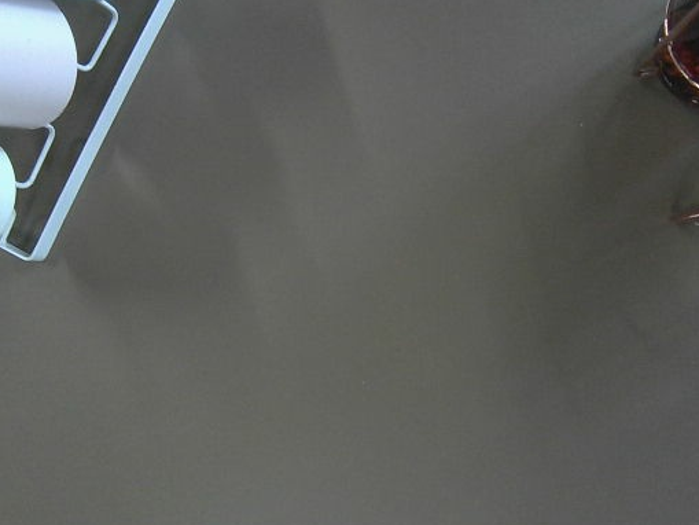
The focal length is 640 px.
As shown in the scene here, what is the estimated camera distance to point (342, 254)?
1.309ft

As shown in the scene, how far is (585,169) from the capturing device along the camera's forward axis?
38.2 centimetres

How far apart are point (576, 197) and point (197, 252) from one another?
23.8cm

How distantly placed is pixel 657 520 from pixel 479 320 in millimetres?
151

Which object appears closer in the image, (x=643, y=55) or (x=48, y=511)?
(x=643, y=55)

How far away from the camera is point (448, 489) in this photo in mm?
383

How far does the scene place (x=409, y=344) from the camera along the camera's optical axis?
39.1 cm

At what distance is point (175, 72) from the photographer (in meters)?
0.420

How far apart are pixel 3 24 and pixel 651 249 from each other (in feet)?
1.193

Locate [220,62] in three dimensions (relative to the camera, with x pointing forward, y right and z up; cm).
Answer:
(41.6, -8.4, 13.0)

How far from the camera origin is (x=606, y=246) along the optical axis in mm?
378

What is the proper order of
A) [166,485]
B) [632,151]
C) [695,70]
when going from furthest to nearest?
[166,485], [632,151], [695,70]

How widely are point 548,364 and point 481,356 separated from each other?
3.9 cm

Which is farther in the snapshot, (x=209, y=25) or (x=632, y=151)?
(x=209, y=25)

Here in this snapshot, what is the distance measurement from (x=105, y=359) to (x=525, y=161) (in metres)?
0.295

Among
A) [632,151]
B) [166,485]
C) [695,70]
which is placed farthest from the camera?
[166,485]

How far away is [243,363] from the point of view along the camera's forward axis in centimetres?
40.4

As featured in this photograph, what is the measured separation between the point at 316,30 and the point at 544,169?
0.168 metres

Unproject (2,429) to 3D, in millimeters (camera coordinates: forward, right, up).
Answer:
(424, -231, -111)

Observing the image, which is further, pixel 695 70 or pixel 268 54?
pixel 268 54

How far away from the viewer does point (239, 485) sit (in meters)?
0.401

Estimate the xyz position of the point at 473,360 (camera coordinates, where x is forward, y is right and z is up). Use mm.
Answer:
(385, 75, -59)

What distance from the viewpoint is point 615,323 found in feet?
1.230
